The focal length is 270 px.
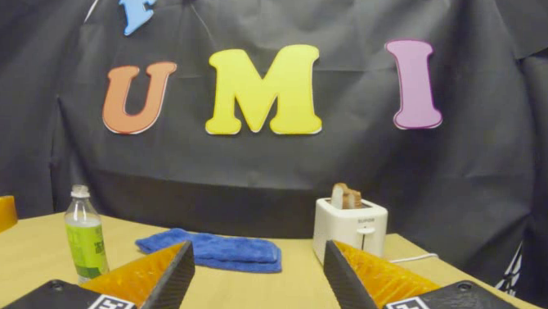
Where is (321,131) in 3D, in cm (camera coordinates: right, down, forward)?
(13.4, -7.2, 72.7)

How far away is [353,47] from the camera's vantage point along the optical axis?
71.1 cm

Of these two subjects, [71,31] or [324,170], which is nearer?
[324,170]

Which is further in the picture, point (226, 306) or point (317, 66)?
point (317, 66)

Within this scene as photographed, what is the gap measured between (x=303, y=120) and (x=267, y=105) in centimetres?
11.7

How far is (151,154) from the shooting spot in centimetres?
79.7

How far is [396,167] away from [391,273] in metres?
0.651

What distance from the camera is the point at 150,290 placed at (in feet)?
0.295

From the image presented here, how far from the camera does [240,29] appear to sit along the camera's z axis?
0.786m

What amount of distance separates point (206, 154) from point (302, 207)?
0.337 meters

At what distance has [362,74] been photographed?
698mm

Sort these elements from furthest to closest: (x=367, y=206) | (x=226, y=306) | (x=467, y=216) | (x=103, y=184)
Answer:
(x=103, y=184)
(x=467, y=216)
(x=367, y=206)
(x=226, y=306)

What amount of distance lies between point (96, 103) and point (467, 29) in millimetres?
1421

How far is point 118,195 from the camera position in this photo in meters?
0.809

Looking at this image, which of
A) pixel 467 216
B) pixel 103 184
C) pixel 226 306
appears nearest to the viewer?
pixel 226 306

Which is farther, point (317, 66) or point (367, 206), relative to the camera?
point (317, 66)

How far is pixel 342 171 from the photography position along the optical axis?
709 millimetres

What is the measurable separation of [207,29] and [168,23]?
199mm

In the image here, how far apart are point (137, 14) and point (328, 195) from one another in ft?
3.716

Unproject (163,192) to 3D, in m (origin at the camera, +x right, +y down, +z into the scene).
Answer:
(-0.354, 0.145, 0.784)

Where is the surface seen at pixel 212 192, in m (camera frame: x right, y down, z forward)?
(-0.185, 0.131, 0.763)

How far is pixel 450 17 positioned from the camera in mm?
609

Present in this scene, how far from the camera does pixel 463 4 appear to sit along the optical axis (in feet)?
1.935
